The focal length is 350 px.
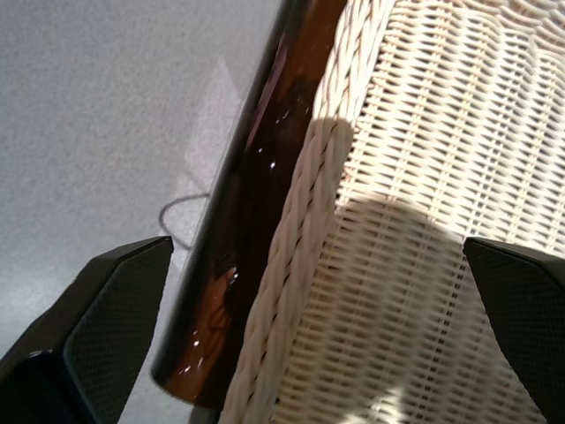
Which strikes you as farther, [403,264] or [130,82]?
[130,82]

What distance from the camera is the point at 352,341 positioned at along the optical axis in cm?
16.8

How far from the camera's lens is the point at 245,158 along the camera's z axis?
0.170 m

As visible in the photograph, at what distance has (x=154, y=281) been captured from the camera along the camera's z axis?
99mm

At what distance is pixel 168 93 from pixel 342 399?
0.462 meters

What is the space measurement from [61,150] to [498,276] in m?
0.552

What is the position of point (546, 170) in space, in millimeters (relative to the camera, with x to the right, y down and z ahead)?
(141, -24, 181)

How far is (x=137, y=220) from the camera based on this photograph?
49.0 cm

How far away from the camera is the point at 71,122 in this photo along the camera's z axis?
1.600 ft

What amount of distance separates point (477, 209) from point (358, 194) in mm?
63

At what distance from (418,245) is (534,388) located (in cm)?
10.0

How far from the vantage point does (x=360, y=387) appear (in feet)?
0.553

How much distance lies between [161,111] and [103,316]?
0.472 metres

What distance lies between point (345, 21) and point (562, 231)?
0.162m

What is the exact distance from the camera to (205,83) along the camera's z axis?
49.7cm

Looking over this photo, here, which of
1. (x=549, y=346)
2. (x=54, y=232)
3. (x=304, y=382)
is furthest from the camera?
(x=54, y=232)

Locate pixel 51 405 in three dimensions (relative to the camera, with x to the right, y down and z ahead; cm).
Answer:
(-4.2, 3.5, 6.3)

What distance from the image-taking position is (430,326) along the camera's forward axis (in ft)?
0.571

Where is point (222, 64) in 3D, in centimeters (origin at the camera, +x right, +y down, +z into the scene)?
(-8.5, -21.9, 49.8)

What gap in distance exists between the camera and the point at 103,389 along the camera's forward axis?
0.237 feet

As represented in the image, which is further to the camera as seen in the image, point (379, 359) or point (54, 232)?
point (54, 232)

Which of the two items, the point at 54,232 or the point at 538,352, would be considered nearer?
the point at 538,352

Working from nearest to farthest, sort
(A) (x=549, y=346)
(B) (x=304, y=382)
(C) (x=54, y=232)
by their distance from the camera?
(A) (x=549, y=346)
(B) (x=304, y=382)
(C) (x=54, y=232)
